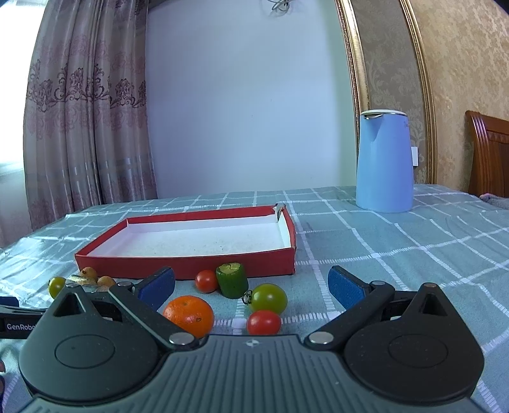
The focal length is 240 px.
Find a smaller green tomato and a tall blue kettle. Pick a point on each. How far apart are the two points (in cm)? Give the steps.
Smaller green tomato: at (269, 297), depth ≈ 19.6 cm
Tall blue kettle: at (384, 162), depth ≈ 45.2 cm
Difference in the image plane ≈ 32.7 cm
Depth difference = 45.2 − 19.6 = 25.6 cm
Straight-line distance = √(difference in the image plane² + depth difference²) = √(32.7² + 25.6²) = 41.5 cm
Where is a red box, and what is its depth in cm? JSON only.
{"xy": [131, 250], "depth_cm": 36.6}
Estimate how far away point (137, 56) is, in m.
1.20
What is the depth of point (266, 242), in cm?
36.7
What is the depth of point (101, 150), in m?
1.03
